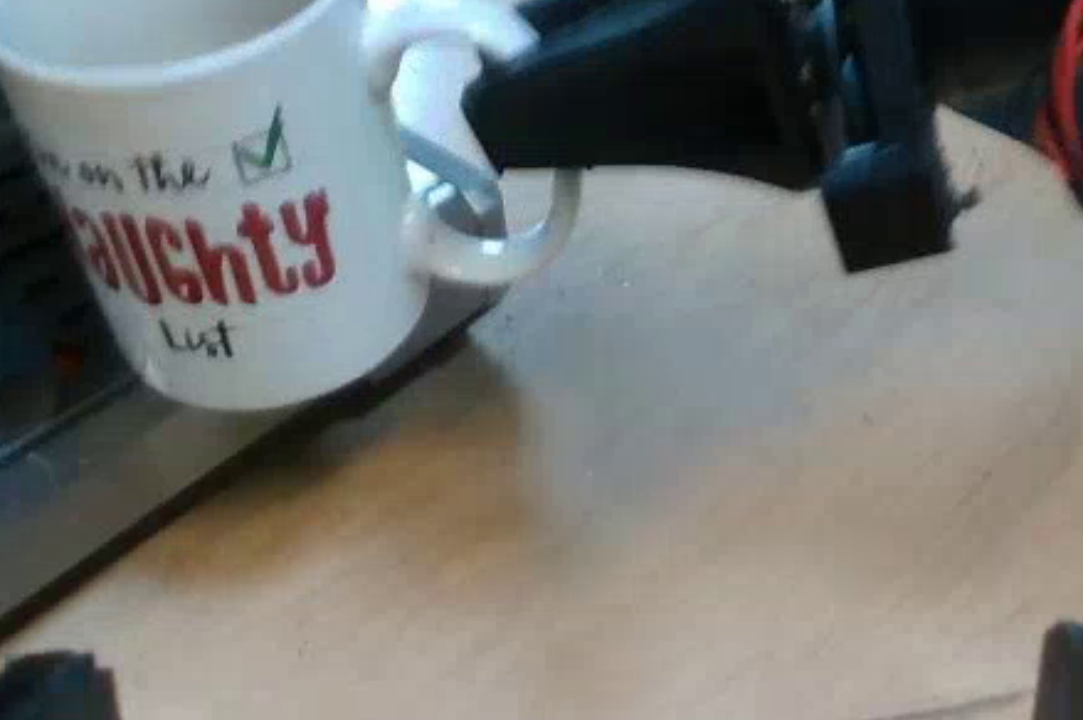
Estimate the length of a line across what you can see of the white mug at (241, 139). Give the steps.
Real span ≈ 10.4 cm
Opposite edges: (68, 218), (517, 14)
Apparent span = √((517 - 68)² + (218 - 14)²) = 493 px
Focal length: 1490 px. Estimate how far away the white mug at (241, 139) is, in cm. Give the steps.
Distance from the camera = focal length · real span / apparent span = 1490 · 10.4 / 493 = 31.4 cm
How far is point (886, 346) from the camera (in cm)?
54.9
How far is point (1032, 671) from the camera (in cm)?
44.5
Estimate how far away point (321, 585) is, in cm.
43.0
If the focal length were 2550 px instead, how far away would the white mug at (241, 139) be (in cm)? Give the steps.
Distance from the camera = focal length · real span / apparent span = 2550 · 10.4 / 493 = 53.8 cm
